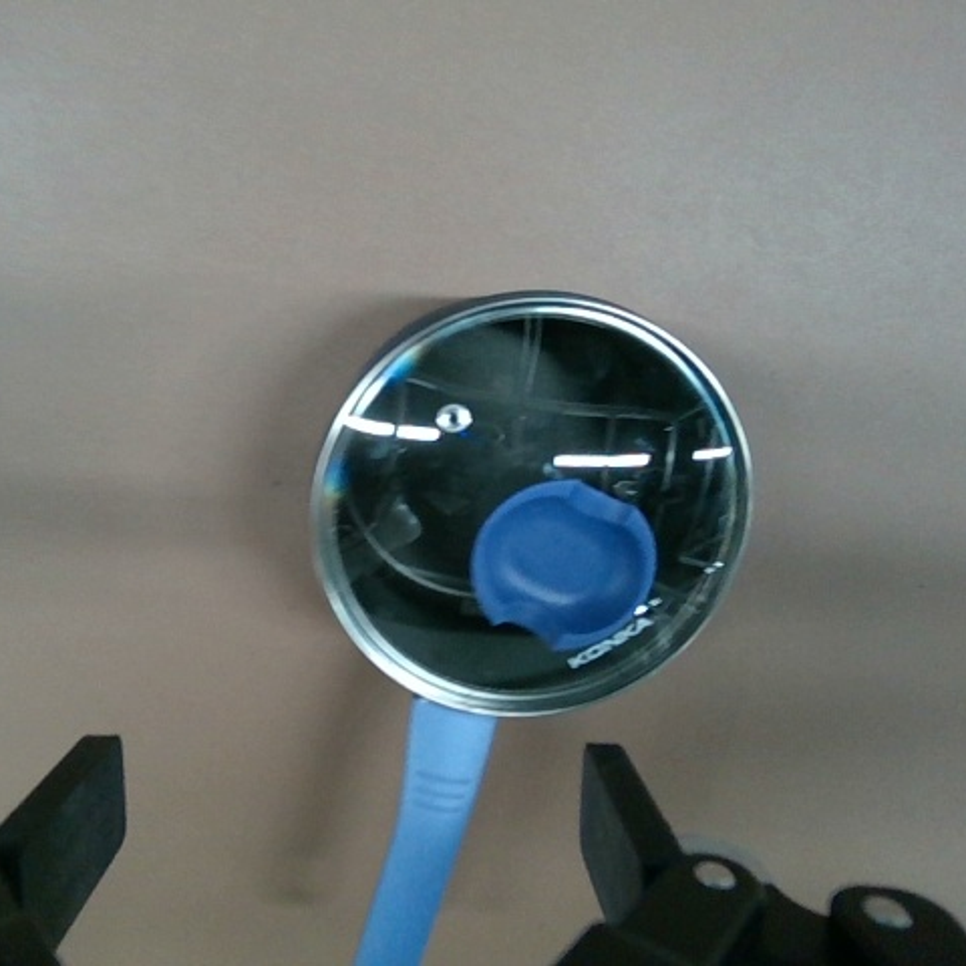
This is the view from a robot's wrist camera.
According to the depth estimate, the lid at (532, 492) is 9.9 inches from the camera.
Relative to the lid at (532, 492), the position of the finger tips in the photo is lower.
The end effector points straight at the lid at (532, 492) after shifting 2.0 inches to the right and 2.1 inches up.
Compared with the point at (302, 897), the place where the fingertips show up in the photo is higher.
